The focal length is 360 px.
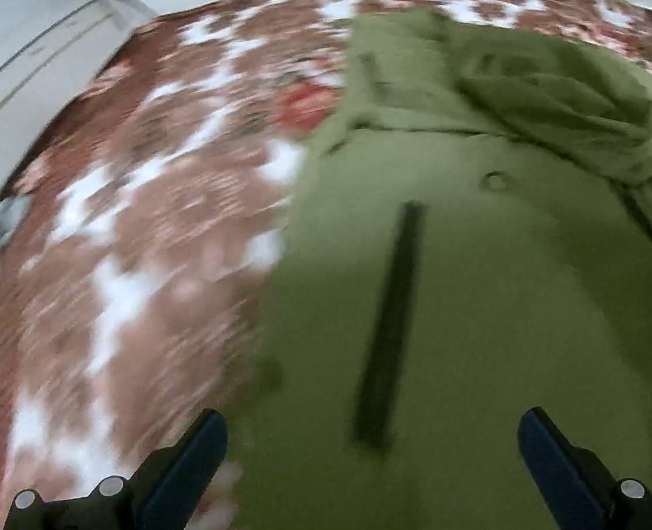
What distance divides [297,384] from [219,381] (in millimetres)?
60

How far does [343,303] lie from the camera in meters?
0.236

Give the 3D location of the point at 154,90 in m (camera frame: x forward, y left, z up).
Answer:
(0.563, 0.322, 0.328)

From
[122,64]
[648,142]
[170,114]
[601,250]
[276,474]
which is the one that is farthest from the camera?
[122,64]

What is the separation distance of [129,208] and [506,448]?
0.424 m

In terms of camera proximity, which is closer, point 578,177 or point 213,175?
point 578,177

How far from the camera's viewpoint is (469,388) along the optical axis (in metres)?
0.189

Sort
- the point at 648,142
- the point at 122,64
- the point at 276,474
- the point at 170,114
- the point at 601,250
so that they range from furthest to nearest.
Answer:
the point at 122,64, the point at 170,114, the point at 648,142, the point at 601,250, the point at 276,474

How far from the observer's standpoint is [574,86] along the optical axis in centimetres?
32.7

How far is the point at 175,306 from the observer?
27.2 centimetres

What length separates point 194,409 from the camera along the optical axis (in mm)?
216

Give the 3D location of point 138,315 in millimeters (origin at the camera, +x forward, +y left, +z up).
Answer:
(274, 159, -37)

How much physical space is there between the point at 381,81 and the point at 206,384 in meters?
0.378

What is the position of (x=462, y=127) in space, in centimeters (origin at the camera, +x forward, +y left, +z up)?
(35.0, -14.0, 15.2)

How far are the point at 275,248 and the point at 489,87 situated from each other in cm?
28.4

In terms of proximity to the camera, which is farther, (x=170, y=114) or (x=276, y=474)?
(x=170, y=114)

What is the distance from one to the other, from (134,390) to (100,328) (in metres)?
0.080

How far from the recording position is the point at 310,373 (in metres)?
0.206

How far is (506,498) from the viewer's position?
14.4cm

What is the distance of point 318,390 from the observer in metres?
0.199

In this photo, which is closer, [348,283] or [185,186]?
[348,283]

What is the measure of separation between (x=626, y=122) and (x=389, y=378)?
0.420 m

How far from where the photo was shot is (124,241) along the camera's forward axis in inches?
13.39
